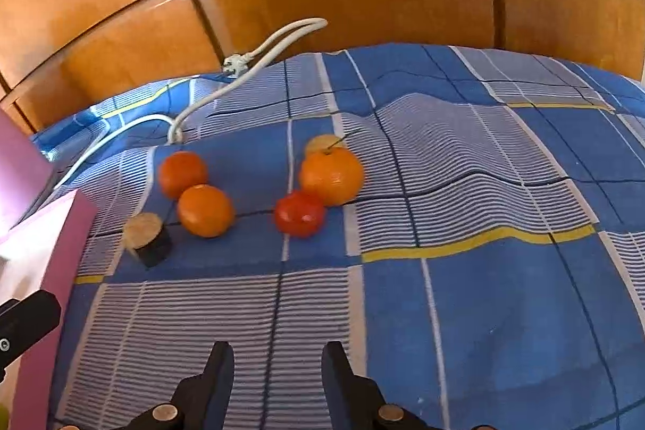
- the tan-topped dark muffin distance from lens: 20.3cm.
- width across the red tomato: 3.0cm.
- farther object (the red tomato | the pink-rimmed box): The pink-rimmed box.
